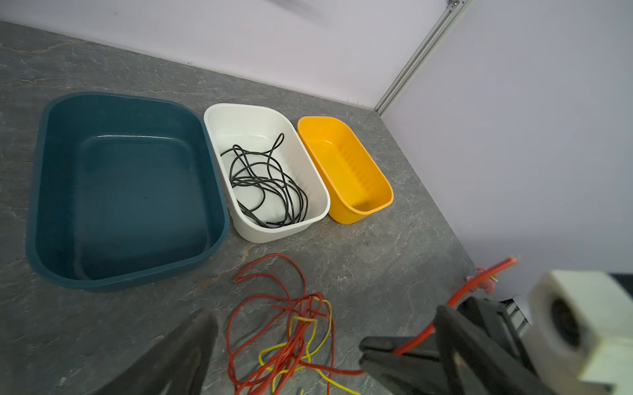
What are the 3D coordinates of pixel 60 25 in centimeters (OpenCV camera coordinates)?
(-47.0, -28.5, 40.2)

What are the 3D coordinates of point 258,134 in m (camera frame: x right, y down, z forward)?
(-0.131, -0.118, 0.471)

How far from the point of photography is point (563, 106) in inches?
20.29

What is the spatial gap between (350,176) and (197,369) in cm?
49.9

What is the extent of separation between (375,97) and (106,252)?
0.87 meters

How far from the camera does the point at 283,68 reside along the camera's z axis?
0.63 metres

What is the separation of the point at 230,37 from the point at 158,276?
51.6 centimetres

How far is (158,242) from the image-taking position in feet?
0.94

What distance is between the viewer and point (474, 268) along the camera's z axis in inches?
23.89

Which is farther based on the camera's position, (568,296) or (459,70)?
(459,70)

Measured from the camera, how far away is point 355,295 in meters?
0.39

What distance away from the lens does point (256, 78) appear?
2.033 ft

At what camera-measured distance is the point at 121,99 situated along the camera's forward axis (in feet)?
1.00

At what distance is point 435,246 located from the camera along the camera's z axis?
0.58 meters

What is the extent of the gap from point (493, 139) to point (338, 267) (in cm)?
56.3

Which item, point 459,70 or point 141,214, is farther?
point 459,70

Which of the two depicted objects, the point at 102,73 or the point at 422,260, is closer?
the point at 102,73

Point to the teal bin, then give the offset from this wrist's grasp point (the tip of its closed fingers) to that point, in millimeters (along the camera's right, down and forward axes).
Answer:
(127,191), offset (-262, -54, 207)
